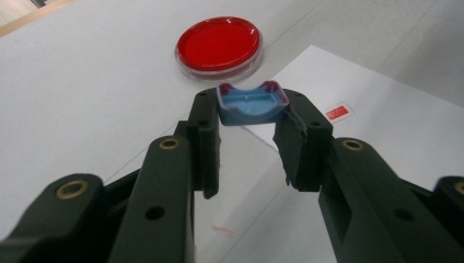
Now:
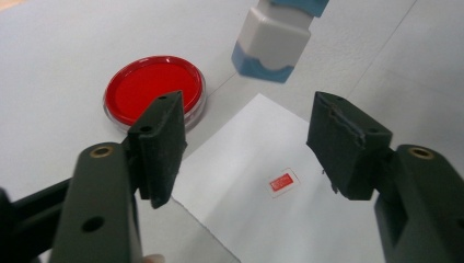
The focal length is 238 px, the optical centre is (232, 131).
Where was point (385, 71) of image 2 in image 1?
[442, 19]
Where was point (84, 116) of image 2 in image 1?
[159, 69]
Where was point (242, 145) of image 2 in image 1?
[298, 85]
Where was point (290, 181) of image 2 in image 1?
[345, 111]
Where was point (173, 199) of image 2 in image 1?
[241, 126]
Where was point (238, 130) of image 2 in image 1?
[293, 74]
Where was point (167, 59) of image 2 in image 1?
[229, 20]
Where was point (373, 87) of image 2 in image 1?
[428, 34]
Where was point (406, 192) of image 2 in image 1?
on the gripper
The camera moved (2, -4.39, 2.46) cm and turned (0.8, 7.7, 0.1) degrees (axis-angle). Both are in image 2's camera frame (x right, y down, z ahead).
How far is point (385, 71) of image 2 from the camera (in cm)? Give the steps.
Same point in image 1: (442, 19)
Lens distortion: small
With the camera's turn undone = (442, 19) rotated by (-0.8, -7.7, -0.1) degrees = (390, 33)
Parallax in y = 33 − 71 = -38 px
Pixels from centre = 33 − 131 = -98 px
Depth = (focal length × move down − pixels from centre × move ahead) ÷ parallax = (238 × (-4.39) − (-98) × 2.46) ÷ (-38) = (-1044.82 − (-241.08)) ÷ (-38) = -803.74 ÷ (-38) = 21.2 cm
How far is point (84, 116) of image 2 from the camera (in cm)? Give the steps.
Same point in image 1: (159, 69)
Lens distortion: small
With the camera's turn undone = (159, 69) rotated by (-0.8, -7.7, -0.1) degrees = (123, 70)
Parallax in y = 70 − 116 = -46 px
Pixels from centre = 70 − 131 = -61 px
Depth = (focal length × move down − pixels from centre × move ahead) ÷ parallax = (238 × (-4.39) − (-61) × 2.46) ÷ (-46) = (-1044.82 − (-150.06)) ÷ (-46) = -894.76 ÷ (-46) = 19.5 cm
